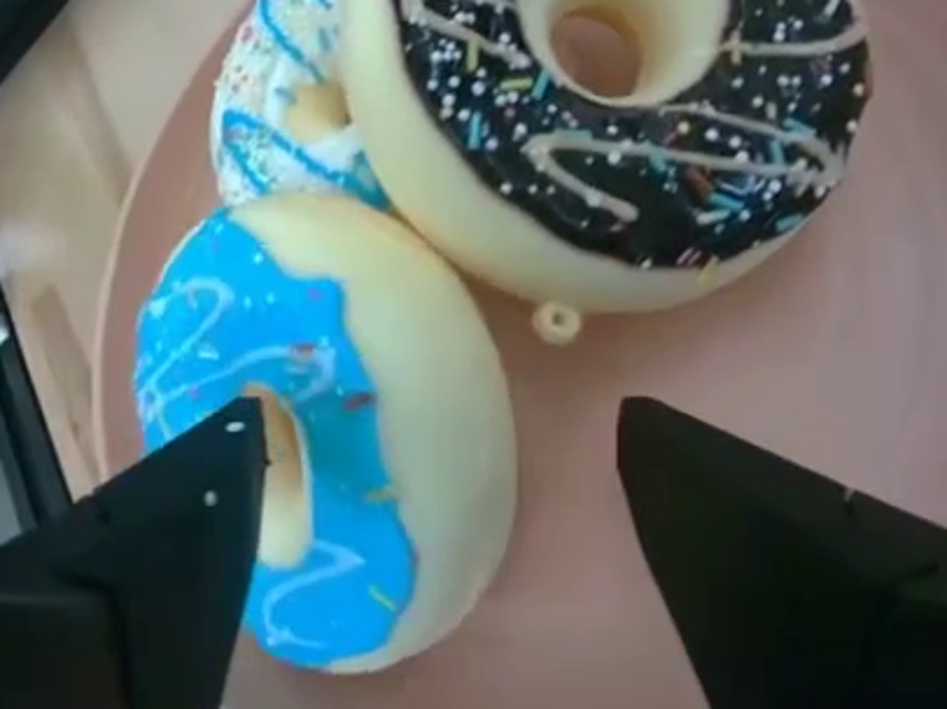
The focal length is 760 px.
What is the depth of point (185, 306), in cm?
12.6
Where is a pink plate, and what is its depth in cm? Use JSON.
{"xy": [929, 458], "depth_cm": 10.6}
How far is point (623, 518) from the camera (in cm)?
13.0
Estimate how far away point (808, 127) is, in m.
0.107
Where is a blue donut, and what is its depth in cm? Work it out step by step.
Position in the image: (325, 432)
Opposite edges: (211, 214), (454, 626)
Apparent size = sqrt((454 - 211)**2 + (626 - 214)**2) = 478 px
Physical size ~ 7.7 cm
Depth = focal length * physical size / apparent size = 760 * 7.7 / 478 = 12.2 cm
